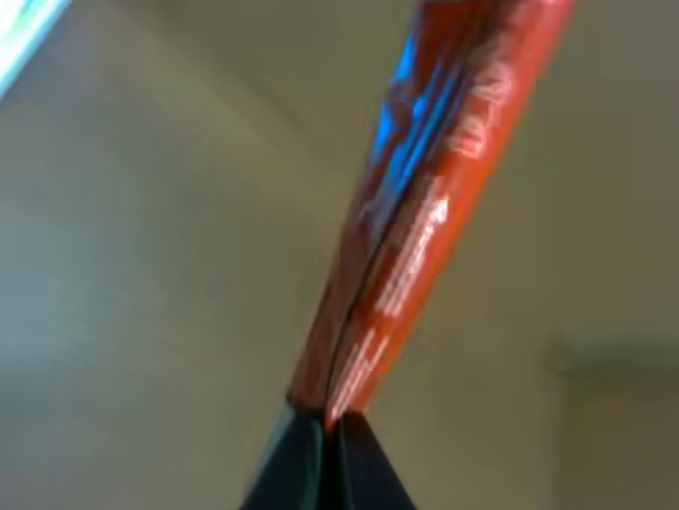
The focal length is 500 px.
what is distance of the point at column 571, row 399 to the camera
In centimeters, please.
67cm
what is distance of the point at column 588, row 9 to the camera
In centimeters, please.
28cm
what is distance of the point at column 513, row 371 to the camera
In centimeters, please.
66cm
